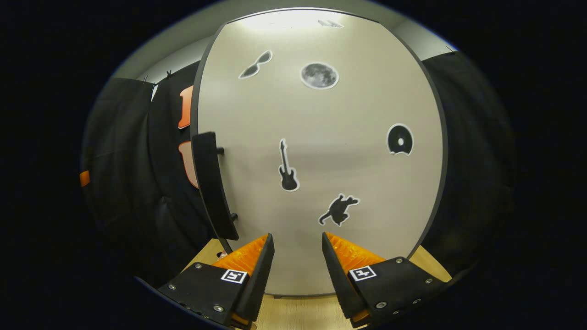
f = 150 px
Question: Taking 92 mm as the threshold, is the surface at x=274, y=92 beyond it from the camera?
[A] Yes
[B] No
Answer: A

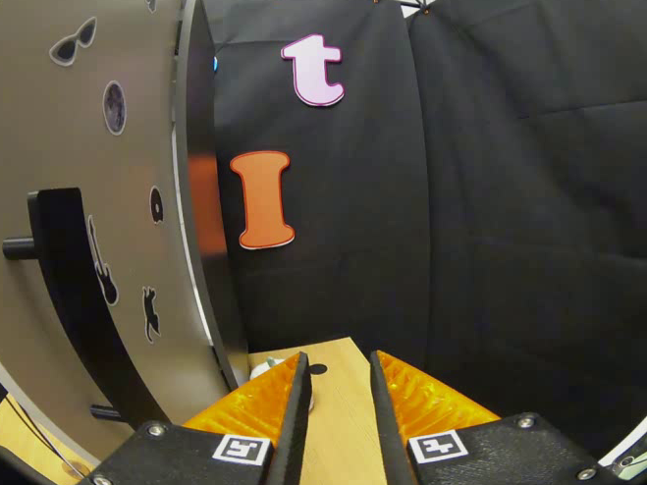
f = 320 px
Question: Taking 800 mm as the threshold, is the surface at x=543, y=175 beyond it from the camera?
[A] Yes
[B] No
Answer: B

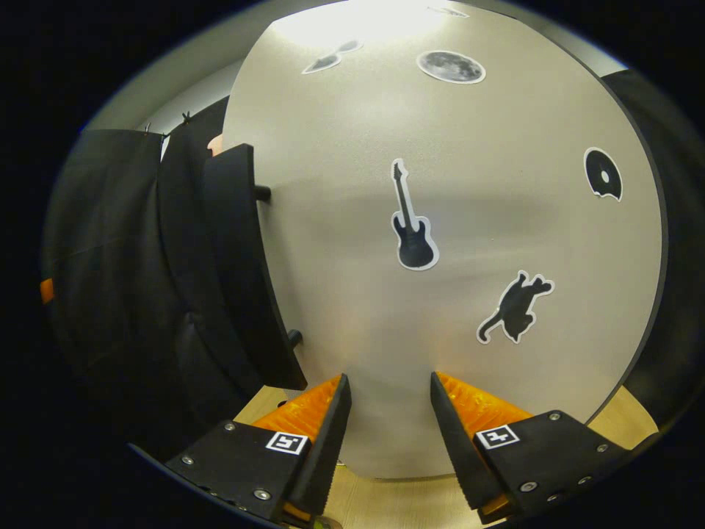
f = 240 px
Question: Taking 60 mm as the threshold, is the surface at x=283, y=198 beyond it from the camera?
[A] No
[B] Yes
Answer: B

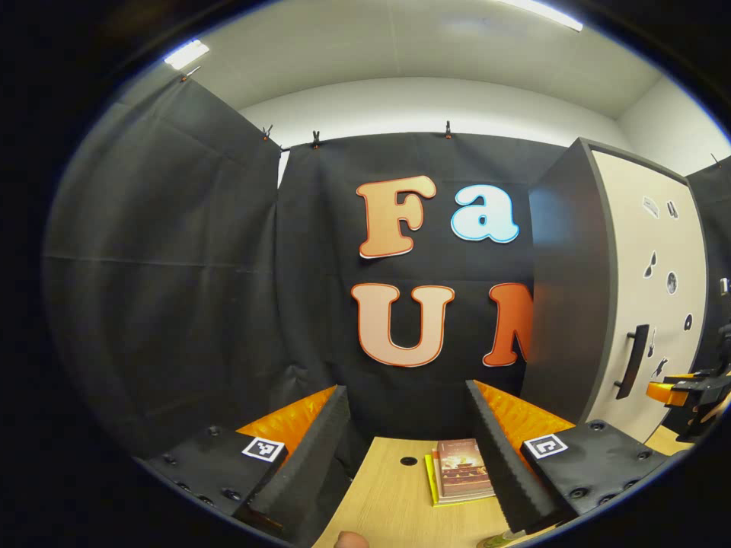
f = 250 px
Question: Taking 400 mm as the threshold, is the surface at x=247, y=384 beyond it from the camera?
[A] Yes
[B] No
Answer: A

